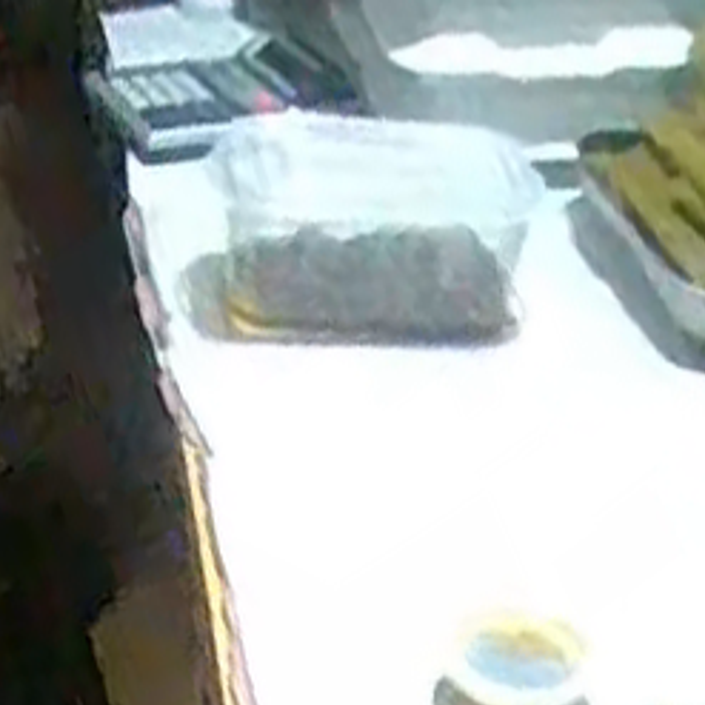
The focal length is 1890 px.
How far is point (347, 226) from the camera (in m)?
0.868
